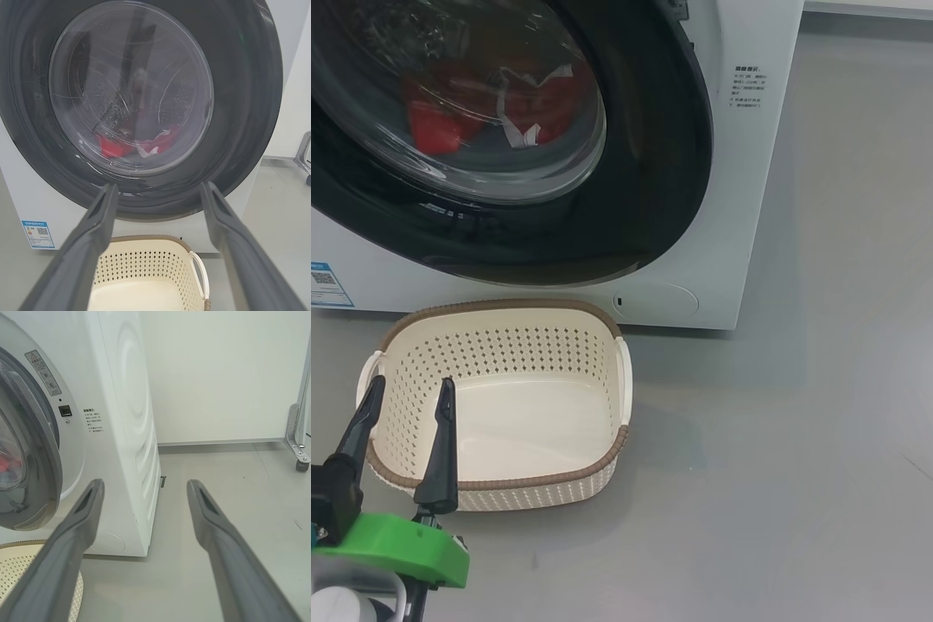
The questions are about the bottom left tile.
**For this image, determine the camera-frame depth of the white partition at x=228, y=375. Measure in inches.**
Approximately 34.8 in.

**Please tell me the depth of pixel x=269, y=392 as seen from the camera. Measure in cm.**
Estimated at 90.2 cm.

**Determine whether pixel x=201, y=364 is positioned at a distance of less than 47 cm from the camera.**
No.

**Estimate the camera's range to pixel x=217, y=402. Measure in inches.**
Pixel x=217, y=402 sits about 37.0 in away.

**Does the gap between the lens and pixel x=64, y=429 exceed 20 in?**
No.

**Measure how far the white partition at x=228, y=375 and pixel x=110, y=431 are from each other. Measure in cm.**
Estimated: 67.4 cm.

